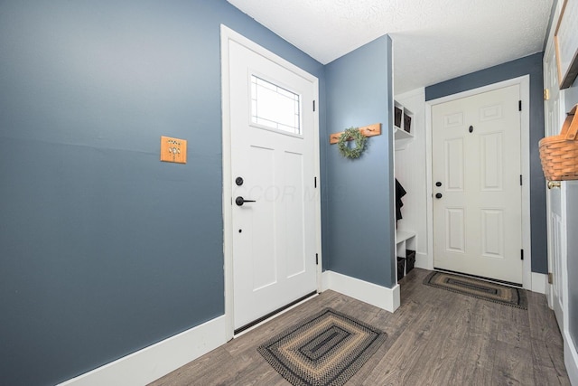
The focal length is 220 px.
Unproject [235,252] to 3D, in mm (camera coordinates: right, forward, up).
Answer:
(-401, 1643, -444)

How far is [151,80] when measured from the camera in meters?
1.28

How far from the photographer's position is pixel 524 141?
2301mm

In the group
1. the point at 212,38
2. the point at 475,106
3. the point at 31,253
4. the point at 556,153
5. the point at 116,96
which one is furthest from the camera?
the point at 475,106

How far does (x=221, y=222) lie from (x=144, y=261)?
496 millimetres

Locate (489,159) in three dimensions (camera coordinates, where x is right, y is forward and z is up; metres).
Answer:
(2.29, 2.52, 0.38)

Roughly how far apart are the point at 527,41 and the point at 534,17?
0.38 metres

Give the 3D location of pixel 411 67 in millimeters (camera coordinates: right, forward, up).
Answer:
(1388, 2500, 1424)

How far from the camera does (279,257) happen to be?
1.96 m

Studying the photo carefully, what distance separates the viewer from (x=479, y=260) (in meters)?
2.59

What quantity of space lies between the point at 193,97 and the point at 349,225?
1757 millimetres

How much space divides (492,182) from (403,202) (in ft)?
3.17

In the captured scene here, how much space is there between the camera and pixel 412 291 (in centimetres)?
229

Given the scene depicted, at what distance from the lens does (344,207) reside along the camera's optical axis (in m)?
2.28

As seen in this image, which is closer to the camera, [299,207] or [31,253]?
[31,253]

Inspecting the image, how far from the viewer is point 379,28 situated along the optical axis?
1.88 metres

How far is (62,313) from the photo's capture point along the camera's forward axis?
102cm

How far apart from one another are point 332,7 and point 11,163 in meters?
2.09

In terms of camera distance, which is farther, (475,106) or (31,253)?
(475,106)

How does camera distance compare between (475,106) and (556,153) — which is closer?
(556,153)

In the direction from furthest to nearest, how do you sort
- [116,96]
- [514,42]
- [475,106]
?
[475,106] → [514,42] → [116,96]

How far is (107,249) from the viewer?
1.13 meters

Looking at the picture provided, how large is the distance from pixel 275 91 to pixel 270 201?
3.22ft
